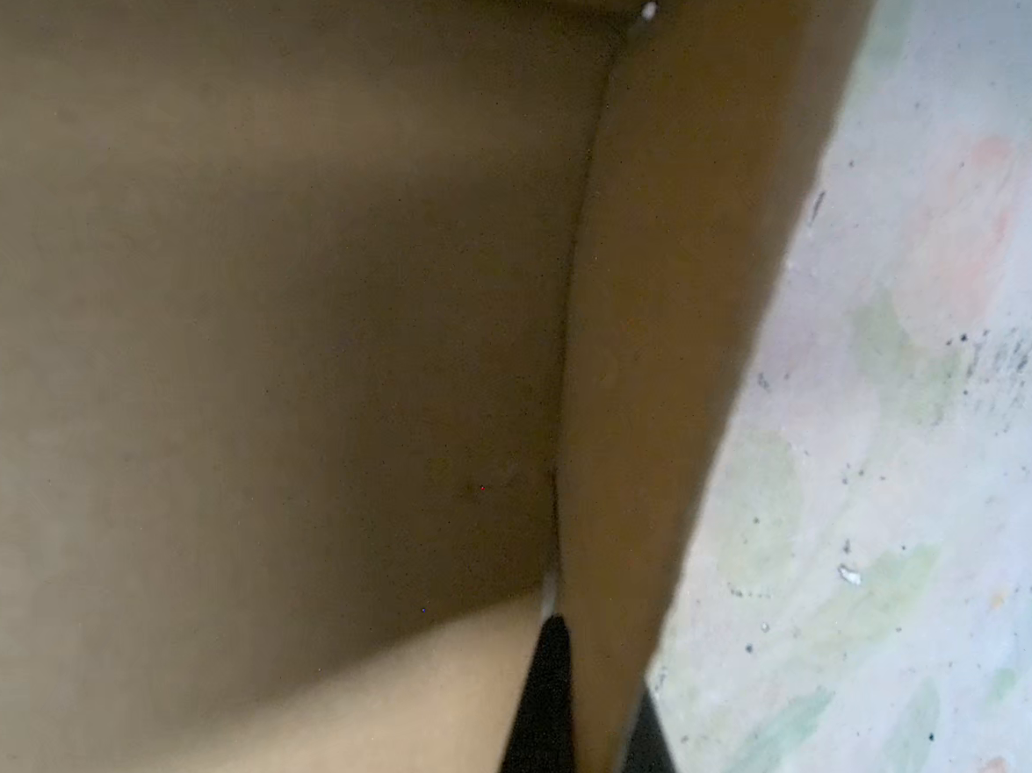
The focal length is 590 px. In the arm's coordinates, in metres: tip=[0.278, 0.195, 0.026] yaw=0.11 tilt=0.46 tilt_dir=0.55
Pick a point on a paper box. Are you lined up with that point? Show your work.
Paper box: pixel (131, 304)
Going straight down, the gripper lands at: (541, 575)
Gap right in the picture ≈ -0.053 m
Gap up in the picture ≈ 0.054 m
Picture right, in the arm's axes = (cos(yaw), sin(yaw)) = (cos(0.11), sin(0.11)) = (0.994, 0.110)
Picture up, in the arm's axes = (-sin(yaw), cos(yaw)) = (-0.110, 0.994)
Move = gap right · picture right + gap up · picture up = -0.053 · (0.994, 0.110) + 0.054 · (-0.110, 0.994) = (-0.059, 0.048) m
Target = tip + move = (0.278, 0.195) + (-0.059, 0.048) = (0.219, 0.243) m
Distance to move = √((-0.059)² + 0.048²) = 0.076 m
Lined up (within 0.02 m)? 0.076 ≥ 0.02, so no
